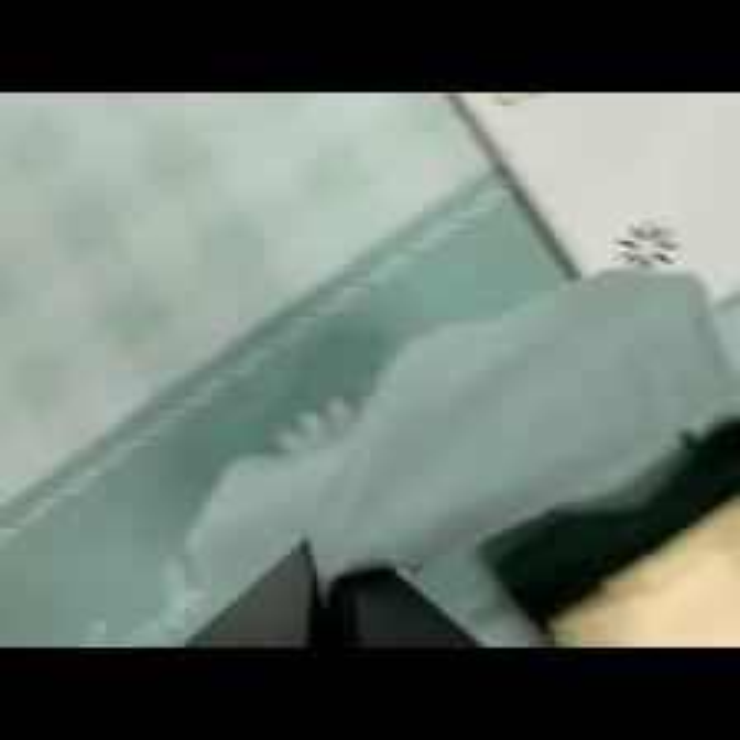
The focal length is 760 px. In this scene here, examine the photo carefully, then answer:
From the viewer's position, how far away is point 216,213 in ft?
1.741

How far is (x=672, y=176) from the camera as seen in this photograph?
476 mm

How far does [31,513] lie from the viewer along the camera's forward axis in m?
0.531

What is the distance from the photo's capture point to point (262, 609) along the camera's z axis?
0.147 meters

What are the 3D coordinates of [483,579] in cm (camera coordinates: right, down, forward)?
(10.3, 10.5, 47.9)

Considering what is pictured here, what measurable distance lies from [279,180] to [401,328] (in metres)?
0.136

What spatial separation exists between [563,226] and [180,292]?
0.259m

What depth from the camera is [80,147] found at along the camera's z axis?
0.551 meters

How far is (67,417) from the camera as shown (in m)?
0.534

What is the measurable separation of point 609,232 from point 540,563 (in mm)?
213

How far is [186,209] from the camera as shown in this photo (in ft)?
1.755

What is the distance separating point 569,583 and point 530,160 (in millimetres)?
272

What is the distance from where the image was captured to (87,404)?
0.532 metres

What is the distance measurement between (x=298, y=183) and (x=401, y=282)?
101mm

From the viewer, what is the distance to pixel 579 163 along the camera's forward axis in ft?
1.595

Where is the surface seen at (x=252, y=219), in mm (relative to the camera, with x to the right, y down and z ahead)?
(-47, -134, 525)

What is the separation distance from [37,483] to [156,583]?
4.36 inches

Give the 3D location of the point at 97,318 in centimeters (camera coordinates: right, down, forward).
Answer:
(-15.9, -6.7, 53.7)
